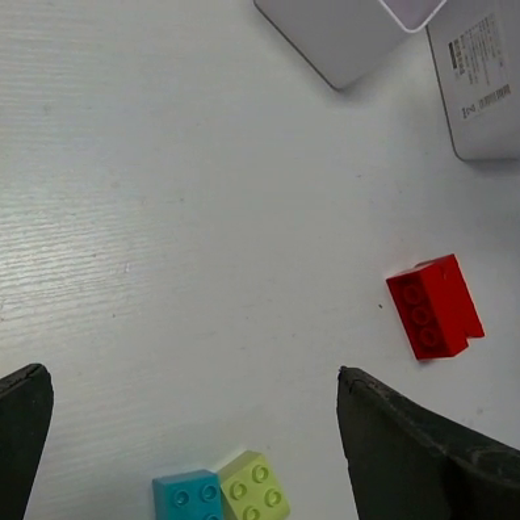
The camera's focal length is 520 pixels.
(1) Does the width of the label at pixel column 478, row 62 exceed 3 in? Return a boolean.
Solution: False
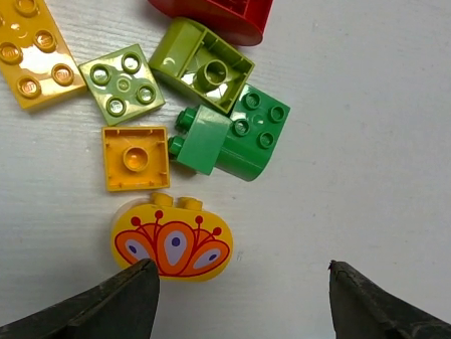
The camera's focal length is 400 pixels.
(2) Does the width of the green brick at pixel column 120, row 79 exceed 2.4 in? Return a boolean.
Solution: False
